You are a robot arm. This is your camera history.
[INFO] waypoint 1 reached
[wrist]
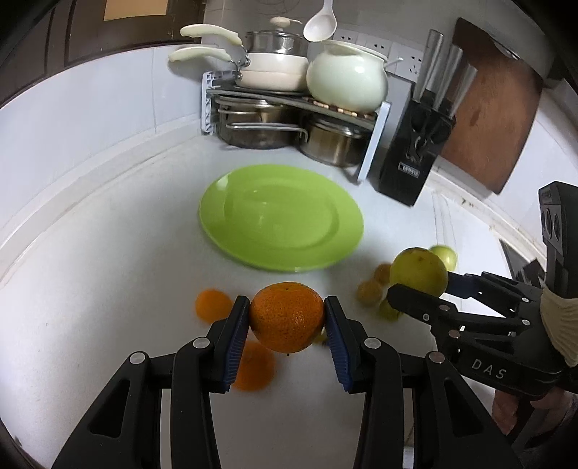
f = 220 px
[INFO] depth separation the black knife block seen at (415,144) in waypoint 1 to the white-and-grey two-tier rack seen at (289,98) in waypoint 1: 5.0 cm
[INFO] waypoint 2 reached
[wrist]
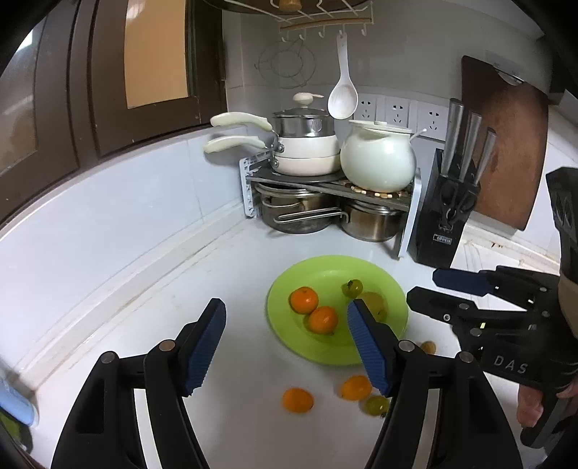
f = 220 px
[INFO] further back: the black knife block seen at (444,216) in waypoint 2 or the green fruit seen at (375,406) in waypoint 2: The black knife block
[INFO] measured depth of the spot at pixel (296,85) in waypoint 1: 37.0 cm
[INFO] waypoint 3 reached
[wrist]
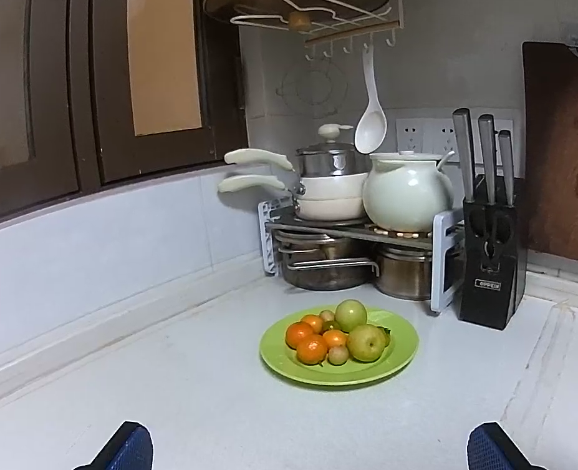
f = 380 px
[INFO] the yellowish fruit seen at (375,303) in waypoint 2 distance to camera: 28.6 cm
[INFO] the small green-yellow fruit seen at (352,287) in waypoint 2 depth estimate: 34.2 cm
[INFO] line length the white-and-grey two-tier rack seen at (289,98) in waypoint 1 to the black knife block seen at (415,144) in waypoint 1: 25.3 cm
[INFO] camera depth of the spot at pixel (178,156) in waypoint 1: 40.2 cm
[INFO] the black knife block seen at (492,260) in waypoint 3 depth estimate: 52.8 cm
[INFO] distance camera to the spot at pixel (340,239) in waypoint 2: 50.4 cm
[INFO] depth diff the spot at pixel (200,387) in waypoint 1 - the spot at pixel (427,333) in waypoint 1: -15.4 cm
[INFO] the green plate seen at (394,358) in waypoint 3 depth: 46.3 cm
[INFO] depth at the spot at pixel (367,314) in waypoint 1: 21.9 cm
